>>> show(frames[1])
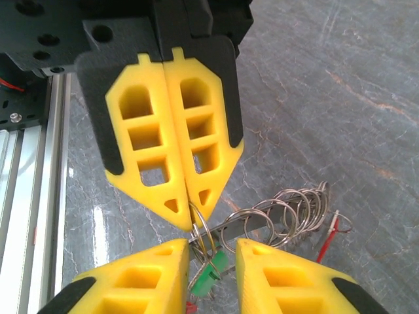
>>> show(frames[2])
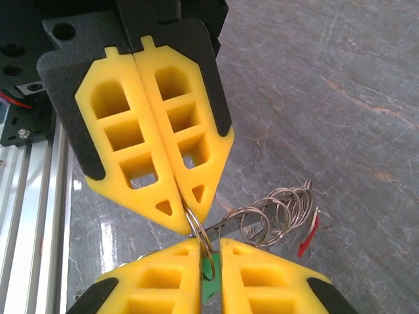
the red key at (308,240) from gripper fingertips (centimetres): 19.3
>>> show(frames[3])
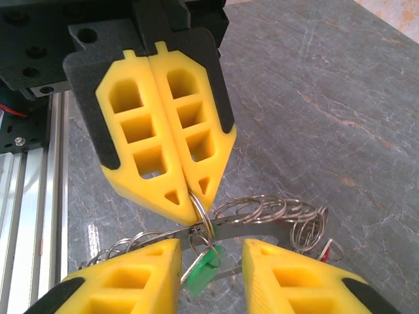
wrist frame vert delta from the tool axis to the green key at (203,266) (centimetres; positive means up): -2.0
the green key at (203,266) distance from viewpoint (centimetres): 11.1
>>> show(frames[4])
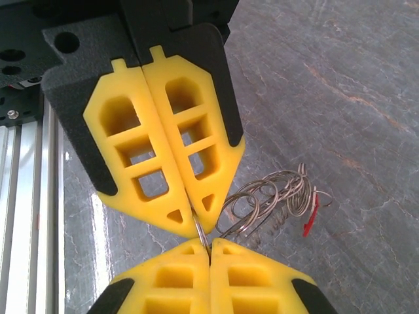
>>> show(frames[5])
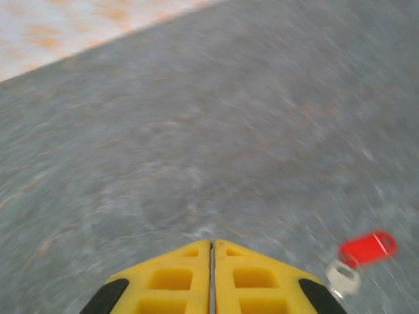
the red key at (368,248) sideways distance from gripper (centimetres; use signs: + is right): +13.9
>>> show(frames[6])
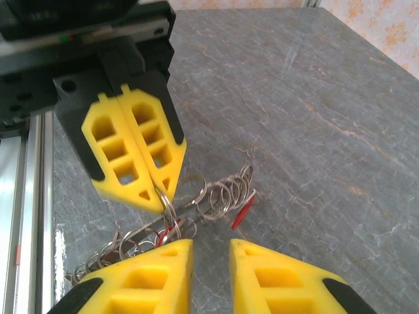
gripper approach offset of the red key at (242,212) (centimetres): 16.3
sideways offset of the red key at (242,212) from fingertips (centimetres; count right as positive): +3.4
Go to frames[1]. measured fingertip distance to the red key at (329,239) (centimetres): 19.9
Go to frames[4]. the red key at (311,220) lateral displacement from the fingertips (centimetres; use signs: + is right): +11.1
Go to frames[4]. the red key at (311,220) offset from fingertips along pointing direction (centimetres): 15.7
